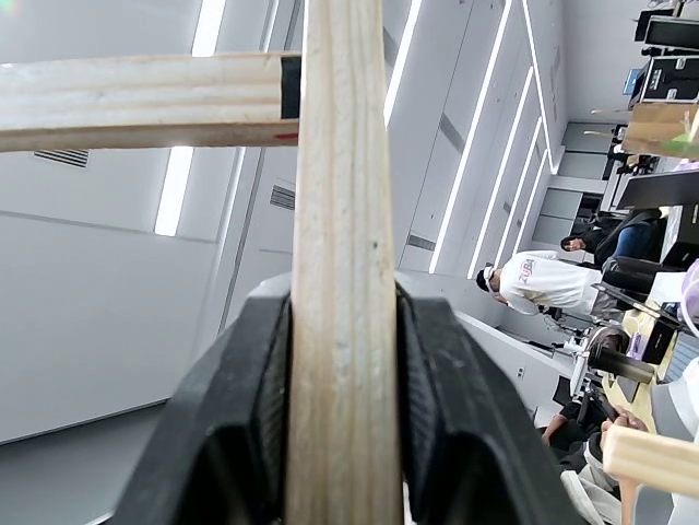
depth from camera for the point at (177, 116)
I need it in centimetres. No need to be exact.
=> I'd estimate 10 cm.
Is distance camera to the long wooden leg @ (340, 219) smaller than 20 cm? (Y/N)
=> Y
Tell me whether the point at (642, 374) is closer to the camera than the point at (358, 89). (Y/N)
=> N
Estimate the camera's range to the point at (674, 356). I need it in centimetres. No need to be exact.
=> Close to 86 cm.
